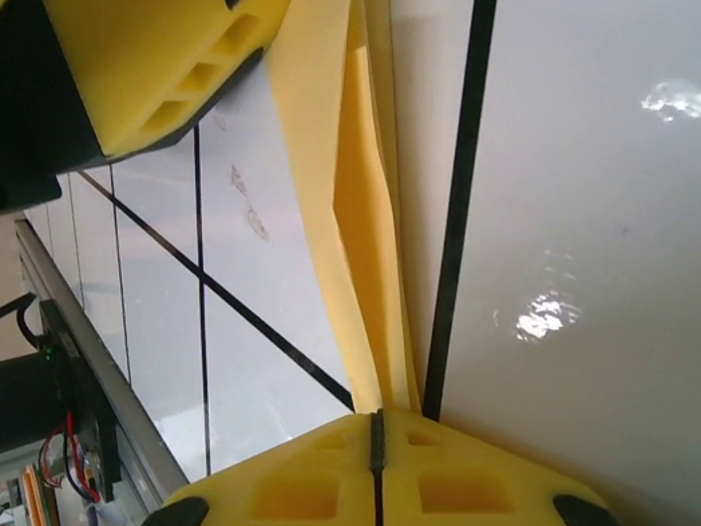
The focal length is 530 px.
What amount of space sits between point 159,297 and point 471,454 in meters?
0.16

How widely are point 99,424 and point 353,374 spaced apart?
0.900ft

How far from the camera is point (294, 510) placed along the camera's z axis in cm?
7.3

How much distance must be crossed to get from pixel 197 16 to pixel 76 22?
0.083 feet

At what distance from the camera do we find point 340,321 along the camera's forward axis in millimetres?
105

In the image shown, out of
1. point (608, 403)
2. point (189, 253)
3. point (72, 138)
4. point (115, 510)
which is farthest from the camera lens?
point (115, 510)

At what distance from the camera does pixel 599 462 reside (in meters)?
0.07

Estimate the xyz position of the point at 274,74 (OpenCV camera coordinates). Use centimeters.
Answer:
(-1.6, -3.9, 10.9)

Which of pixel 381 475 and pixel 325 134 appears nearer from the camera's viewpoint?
pixel 381 475

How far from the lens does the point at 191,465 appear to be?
0.703ft

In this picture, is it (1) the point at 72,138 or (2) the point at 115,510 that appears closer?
(1) the point at 72,138

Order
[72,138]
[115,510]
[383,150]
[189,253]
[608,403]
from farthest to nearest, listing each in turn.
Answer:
[115,510] > [189,253] > [72,138] > [383,150] > [608,403]

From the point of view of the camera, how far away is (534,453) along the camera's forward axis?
75 mm

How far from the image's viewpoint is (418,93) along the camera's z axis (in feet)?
0.27

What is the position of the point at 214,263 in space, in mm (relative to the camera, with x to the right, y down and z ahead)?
(-40, 0, 158)

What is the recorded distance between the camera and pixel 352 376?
105mm

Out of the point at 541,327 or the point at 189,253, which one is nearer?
the point at 541,327

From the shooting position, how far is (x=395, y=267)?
88 millimetres

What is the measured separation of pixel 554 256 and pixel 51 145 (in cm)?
10.0

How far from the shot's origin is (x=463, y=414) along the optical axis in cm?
8.5

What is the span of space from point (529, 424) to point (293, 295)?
0.06 metres

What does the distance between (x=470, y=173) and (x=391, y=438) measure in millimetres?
41

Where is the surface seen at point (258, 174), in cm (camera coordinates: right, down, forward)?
(-2.2, -2.1, 12.7)
